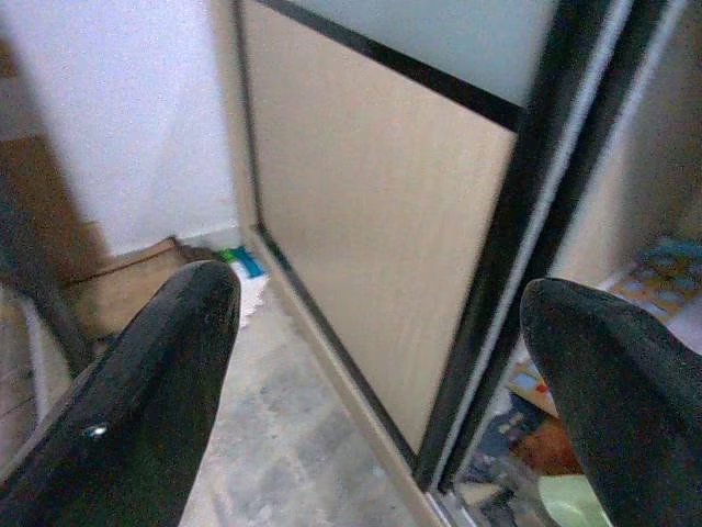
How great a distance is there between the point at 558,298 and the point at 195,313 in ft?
0.220

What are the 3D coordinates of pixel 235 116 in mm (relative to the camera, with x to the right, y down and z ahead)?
(-282, -342, 1040)

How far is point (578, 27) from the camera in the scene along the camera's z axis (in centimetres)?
29.8

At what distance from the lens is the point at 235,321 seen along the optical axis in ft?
0.325

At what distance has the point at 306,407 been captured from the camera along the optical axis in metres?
0.916

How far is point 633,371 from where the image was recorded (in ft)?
0.211

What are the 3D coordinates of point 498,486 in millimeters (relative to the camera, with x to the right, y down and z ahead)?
(220, 344, 681)

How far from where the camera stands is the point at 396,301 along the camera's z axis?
2.104 feet

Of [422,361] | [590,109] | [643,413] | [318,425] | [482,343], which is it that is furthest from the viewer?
[318,425]

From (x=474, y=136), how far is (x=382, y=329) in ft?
1.248

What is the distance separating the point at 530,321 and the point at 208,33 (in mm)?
1069

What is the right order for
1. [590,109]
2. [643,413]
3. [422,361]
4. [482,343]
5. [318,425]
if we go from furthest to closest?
1. [318,425]
2. [422,361]
3. [482,343]
4. [590,109]
5. [643,413]

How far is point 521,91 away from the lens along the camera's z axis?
1.170ft

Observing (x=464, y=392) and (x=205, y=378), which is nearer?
(x=205, y=378)

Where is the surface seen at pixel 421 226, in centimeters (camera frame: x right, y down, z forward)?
(7.8, -4.3, 52.7)

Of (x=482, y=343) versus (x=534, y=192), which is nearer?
(x=534, y=192)

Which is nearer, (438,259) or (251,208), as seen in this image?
(438,259)

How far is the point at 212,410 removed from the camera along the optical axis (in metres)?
0.085

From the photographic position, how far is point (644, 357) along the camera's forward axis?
6.4cm

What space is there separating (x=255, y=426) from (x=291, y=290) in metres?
0.310

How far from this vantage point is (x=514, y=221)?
1.309ft

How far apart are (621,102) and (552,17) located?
7.9cm

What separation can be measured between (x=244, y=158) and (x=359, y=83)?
1.978 ft
